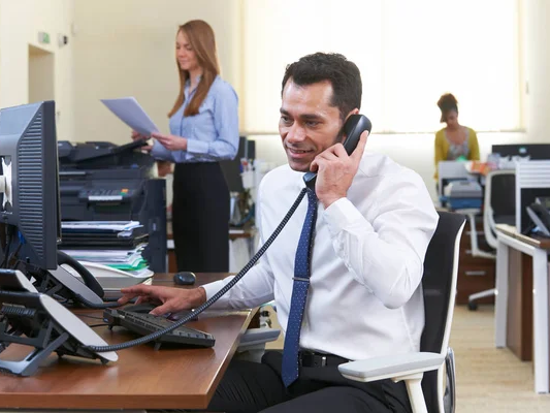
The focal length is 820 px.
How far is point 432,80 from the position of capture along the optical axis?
8371mm

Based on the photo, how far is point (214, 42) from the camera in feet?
12.7

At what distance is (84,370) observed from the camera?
137cm

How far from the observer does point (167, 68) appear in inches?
319

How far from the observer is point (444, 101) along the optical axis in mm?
7401

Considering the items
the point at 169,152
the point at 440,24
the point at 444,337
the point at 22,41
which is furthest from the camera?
the point at 440,24

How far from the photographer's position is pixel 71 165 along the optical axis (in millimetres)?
3636

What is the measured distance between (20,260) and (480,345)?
3.85 meters

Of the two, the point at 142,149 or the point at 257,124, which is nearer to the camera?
the point at 142,149

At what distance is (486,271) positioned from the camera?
6.28 m

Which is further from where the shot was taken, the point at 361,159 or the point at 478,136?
the point at 478,136

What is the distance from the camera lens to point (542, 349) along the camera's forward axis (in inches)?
154

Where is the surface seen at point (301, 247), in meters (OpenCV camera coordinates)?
(0.06, 0.09, 1.86)

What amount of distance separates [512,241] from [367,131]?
2950 millimetres

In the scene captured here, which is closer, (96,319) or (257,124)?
(96,319)

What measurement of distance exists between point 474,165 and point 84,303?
16.5 feet

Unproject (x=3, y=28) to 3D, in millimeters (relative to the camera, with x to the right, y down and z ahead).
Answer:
(-1998, -1311, 6021)

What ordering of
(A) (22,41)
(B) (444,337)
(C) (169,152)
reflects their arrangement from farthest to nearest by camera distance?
(A) (22,41), (C) (169,152), (B) (444,337)

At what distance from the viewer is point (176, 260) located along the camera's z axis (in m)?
3.78

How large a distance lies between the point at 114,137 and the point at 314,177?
21.3 feet

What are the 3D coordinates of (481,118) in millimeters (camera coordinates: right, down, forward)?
(2101, -898, 8359)

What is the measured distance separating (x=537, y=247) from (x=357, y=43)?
15.8 feet

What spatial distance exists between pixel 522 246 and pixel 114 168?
2.14 metres
